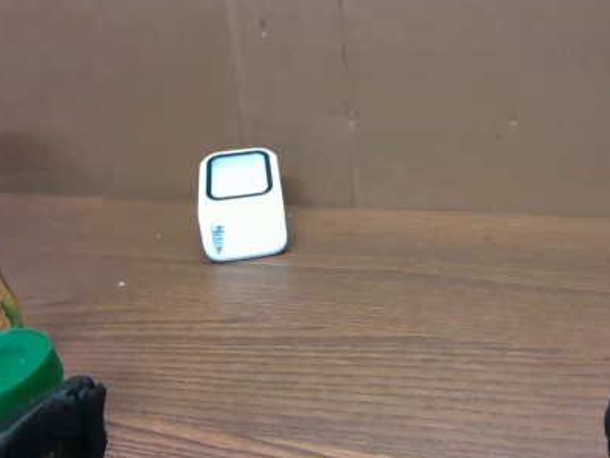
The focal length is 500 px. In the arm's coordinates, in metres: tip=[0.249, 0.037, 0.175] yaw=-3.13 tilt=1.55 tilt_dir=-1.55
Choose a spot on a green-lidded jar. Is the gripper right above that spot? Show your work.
Green-lidded jar: pixel (0, 370)
Spot straight below the gripper: below the image
Error right in the image ≈ -0.206 m
Error up in the image ≈ 0.135 m
Image right, in the arm's axes = (cos(yaw), sin(yaw)) = (cos(-3.13), sin(-3.13)) = (-1.000, -0.012)
Image up, in the arm's axes = (-sin(yaw), cos(yaw)) = (0.012, -1.000)
Move = error right × image right + error up × image up = -0.206 × (-1.000, -0.012) + 0.135 × (0.012, -1.000) = (0.208, -0.133) m
New position = tip + move = (0.249, 0.037) + (0.208, -0.133) = (0.457, -0.096) m
Distance to move = √(0.208² + (-0.133)²) = 0.247 m
Lined up (within 0.02 m)? 0.247 ≥ 0.02, so no
